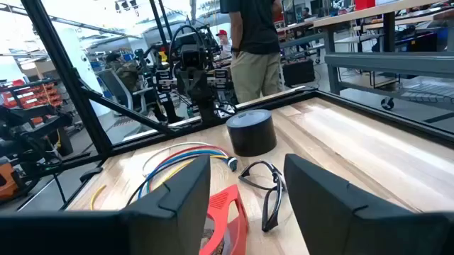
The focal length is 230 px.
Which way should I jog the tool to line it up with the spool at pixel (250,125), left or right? right
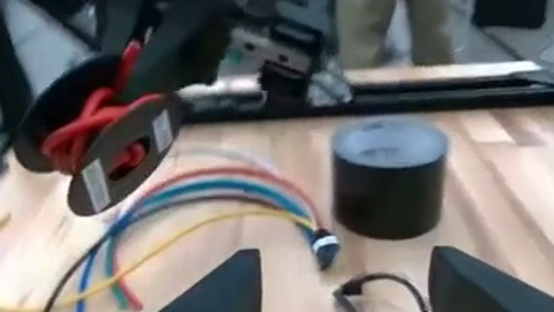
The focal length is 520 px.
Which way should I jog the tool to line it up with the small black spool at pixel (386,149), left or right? right
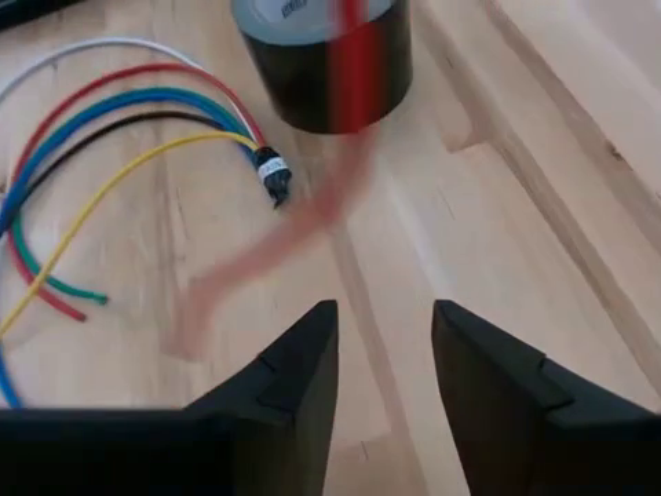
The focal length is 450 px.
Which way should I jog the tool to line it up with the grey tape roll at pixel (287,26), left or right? left
